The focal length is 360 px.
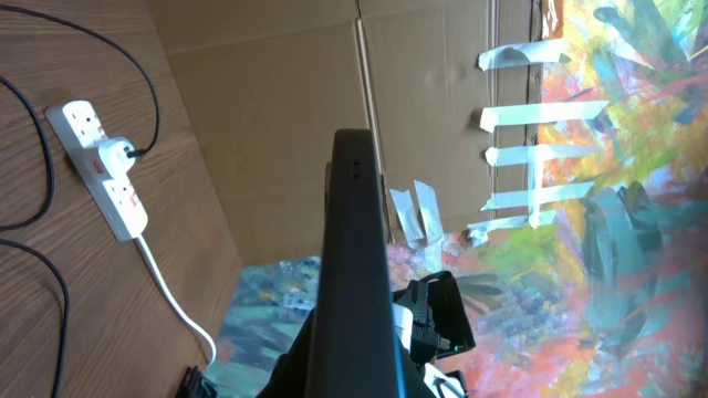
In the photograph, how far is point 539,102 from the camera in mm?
902

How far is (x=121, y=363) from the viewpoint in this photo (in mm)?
502

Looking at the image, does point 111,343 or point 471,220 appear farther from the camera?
point 471,220

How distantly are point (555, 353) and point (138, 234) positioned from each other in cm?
140.4

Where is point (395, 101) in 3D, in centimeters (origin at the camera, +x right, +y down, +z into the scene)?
(9.9, -24.2, 88.1)

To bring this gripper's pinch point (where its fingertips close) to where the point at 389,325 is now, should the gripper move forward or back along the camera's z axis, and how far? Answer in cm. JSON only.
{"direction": "back", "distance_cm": 3.0}

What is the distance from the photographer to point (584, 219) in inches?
42.01

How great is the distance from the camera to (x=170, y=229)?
2.281 feet

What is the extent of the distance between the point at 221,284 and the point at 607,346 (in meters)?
1.36

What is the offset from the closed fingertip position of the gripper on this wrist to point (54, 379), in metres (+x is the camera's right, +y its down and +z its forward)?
(-0.336, 0.168, 0.305)

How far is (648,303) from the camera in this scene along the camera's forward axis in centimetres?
122.3

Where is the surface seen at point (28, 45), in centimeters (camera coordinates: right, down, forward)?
(-40.8, -19.2, 44.5)

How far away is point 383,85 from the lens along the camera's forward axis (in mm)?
864

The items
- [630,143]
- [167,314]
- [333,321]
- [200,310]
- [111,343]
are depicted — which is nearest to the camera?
[333,321]

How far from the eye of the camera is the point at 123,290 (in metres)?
0.53

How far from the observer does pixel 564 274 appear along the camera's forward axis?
45.42 inches

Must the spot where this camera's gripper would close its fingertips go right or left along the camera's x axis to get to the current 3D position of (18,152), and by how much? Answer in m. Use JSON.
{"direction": "left", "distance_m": 0.382}

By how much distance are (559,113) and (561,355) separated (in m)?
0.92

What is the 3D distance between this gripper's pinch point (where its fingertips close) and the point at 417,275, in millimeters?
1069

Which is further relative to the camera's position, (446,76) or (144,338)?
(446,76)

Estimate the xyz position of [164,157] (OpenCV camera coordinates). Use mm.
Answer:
(-385, -85, 721)

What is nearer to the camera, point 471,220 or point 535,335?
point 471,220

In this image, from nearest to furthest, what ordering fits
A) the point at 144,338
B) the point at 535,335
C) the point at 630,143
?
the point at 144,338, the point at 630,143, the point at 535,335

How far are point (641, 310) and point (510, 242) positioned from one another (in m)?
0.60

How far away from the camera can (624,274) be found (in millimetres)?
1168

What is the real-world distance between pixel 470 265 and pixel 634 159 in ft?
1.77

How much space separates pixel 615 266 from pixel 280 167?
3.606 feet
